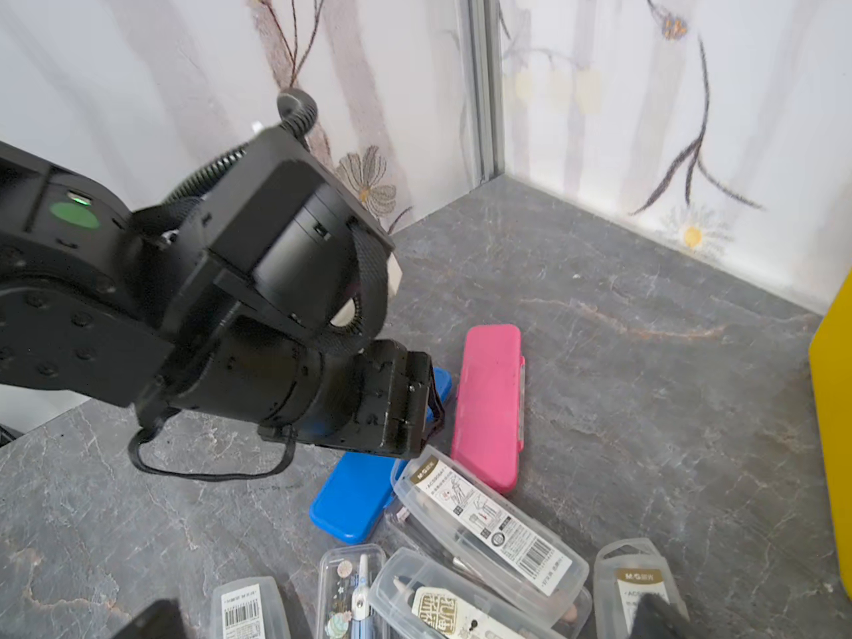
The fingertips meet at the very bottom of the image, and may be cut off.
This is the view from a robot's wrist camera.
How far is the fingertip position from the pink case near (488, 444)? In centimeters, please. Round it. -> The gap is 26cm.
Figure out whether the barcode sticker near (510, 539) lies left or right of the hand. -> Confirmed: right.
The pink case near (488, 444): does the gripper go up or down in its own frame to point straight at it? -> In gripper coordinates, pointing straight at the pink case near (488, 444) requires the gripper to move down.
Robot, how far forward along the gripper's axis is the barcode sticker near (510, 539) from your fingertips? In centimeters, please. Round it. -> It's 14cm.
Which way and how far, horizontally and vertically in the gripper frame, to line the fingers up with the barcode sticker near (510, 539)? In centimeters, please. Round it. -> The gripper should go 7cm to the right and 11cm down.
